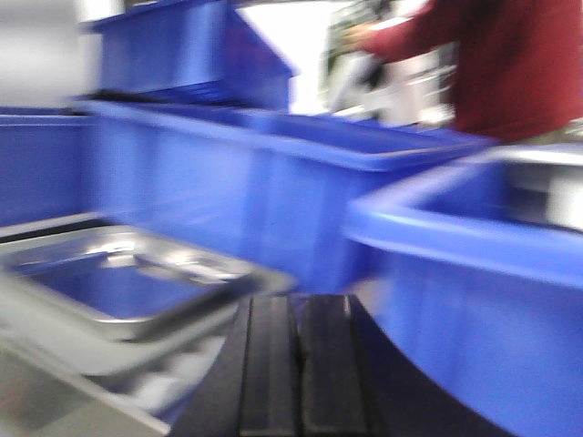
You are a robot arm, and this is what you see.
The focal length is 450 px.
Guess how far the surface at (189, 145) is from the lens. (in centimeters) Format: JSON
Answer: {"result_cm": 57}
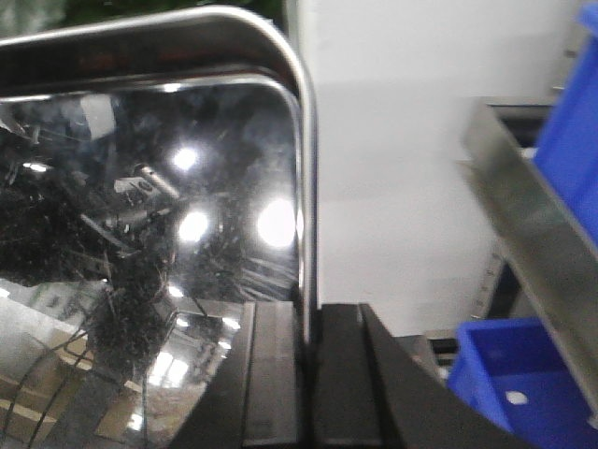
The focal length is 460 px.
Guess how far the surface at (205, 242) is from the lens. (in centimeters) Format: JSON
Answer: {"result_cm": 16}
